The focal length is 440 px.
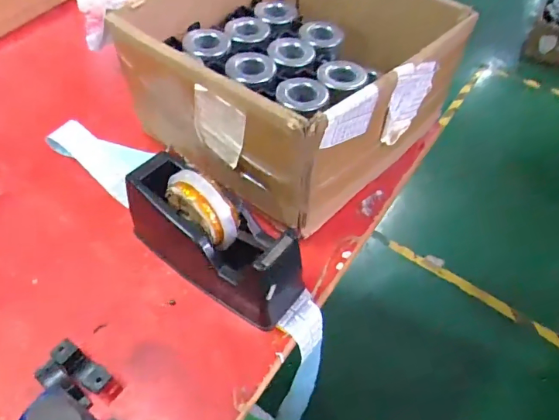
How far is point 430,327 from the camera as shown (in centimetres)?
138.6

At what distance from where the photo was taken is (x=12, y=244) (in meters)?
0.502

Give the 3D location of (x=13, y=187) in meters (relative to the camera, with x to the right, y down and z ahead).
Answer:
(-0.340, -0.029, 0.561)

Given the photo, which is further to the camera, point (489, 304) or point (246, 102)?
point (489, 304)

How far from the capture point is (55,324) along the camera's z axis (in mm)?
445

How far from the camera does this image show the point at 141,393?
40.6 centimetres

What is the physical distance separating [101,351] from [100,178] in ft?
0.738

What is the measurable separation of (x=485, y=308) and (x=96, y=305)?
119.3 centimetres

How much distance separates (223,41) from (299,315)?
36.6 cm

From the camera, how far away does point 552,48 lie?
6.206 feet

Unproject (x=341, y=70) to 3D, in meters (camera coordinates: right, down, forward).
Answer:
(0.074, -0.168, 0.527)

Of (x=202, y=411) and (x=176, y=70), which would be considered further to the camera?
(x=176, y=70)

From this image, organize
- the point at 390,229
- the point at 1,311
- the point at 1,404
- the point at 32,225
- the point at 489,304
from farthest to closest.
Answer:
the point at 390,229 → the point at 489,304 → the point at 32,225 → the point at 1,311 → the point at 1,404

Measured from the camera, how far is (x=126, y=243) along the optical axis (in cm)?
50.4

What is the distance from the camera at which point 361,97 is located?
1.329ft

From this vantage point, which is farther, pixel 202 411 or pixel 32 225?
pixel 32 225

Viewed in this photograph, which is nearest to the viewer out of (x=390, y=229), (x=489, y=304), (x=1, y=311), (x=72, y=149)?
(x=1, y=311)

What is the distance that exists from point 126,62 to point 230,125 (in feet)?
0.569

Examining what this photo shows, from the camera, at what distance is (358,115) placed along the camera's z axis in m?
0.411

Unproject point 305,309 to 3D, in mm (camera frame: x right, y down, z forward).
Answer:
(27, 104, 460)

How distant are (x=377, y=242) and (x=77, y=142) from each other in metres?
1.127

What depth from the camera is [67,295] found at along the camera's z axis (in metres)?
0.464

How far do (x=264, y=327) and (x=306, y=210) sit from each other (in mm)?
130
